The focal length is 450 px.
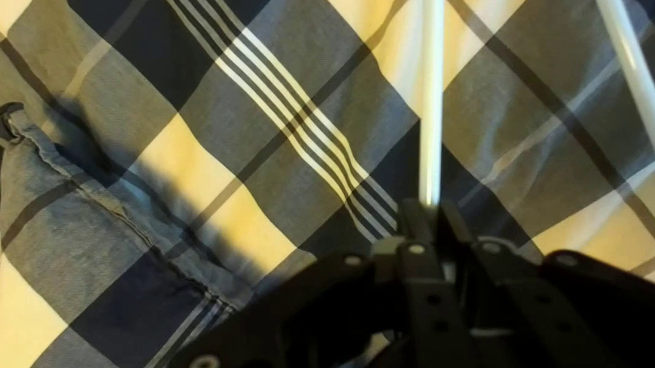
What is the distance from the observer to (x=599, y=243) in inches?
13.59

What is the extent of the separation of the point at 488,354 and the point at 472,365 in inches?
0.63

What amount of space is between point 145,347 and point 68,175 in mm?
143

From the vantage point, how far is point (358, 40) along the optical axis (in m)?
0.34

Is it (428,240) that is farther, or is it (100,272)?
(100,272)

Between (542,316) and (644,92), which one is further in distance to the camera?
(644,92)

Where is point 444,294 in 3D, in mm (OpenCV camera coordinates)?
(26, 24, 98)

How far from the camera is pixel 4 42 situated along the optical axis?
39.8 centimetres

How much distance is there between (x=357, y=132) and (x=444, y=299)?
27.2 centimetres

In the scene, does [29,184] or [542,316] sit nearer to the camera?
[542,316]

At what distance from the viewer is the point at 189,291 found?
36.3 cm

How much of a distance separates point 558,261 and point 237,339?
0.08 metres

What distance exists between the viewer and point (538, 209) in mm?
352

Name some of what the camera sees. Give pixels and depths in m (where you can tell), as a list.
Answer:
- hanger (430, 95)
- checkered pillow (98, 274): 0.339 m

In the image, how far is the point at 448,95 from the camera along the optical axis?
338 mm

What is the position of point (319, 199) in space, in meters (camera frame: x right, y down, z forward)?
(-0.007, 0.013, 0.383)

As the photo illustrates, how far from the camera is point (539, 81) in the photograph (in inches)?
12.59

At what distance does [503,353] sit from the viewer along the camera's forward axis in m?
0.09
